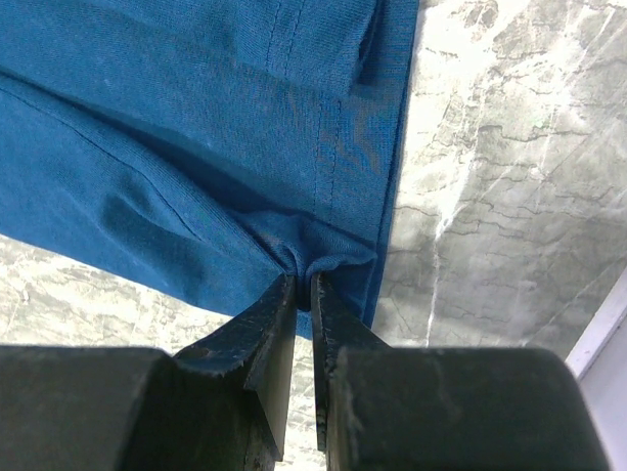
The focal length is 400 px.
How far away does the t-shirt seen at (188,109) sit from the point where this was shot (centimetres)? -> About 14.7 centimetres.
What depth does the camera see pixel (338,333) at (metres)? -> About 0.088 metres.
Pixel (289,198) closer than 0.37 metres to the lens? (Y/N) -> Y.
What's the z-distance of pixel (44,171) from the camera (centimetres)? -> About 17.7 centimetres.
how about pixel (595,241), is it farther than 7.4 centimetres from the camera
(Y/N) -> Y.
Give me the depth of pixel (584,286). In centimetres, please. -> About 13.2 centimetres.
